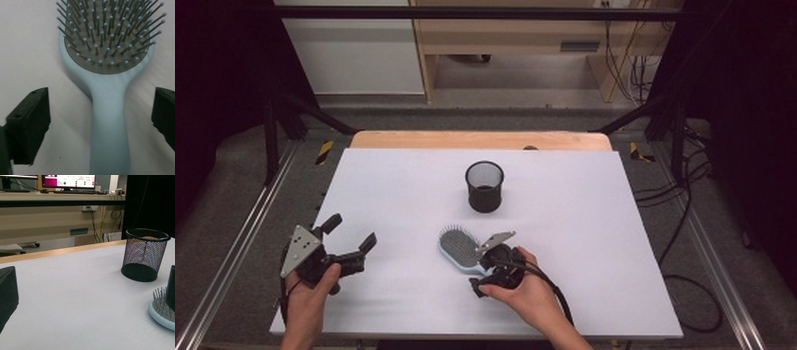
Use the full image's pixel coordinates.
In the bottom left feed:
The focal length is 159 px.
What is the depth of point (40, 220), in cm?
144.4
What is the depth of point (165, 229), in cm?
148.7
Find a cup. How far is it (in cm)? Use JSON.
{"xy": [145, 254], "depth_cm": 31.9}
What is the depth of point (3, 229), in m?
1.34
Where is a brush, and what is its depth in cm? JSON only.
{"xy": [164, 312], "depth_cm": 23.8}
